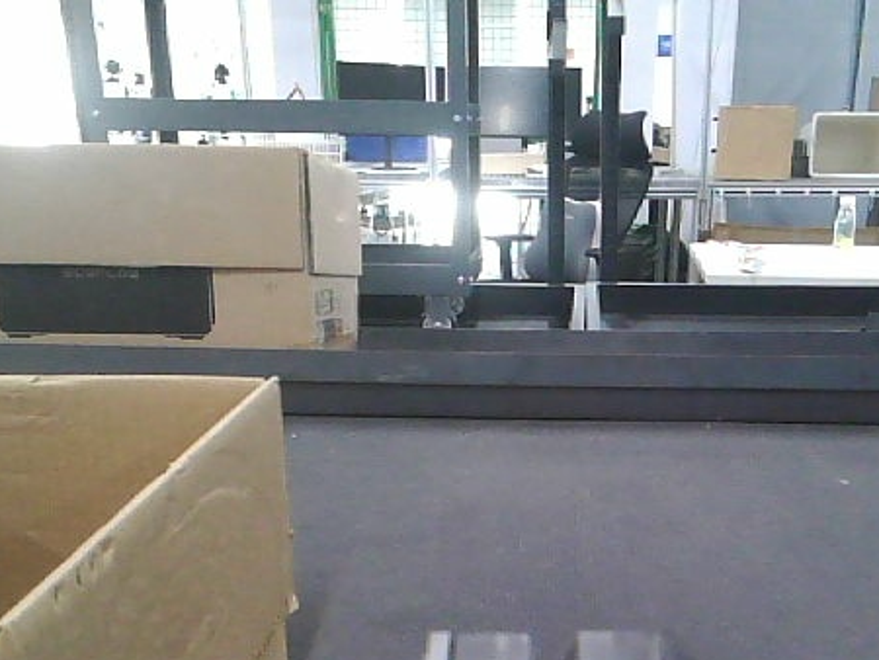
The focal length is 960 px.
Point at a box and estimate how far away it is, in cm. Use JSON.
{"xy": [133, 245], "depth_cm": 104.6}
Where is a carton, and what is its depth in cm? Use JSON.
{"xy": [133, 567], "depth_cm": 35.5}
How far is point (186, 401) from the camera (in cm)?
55.1
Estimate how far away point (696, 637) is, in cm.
65.9
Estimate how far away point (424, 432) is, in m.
1.046
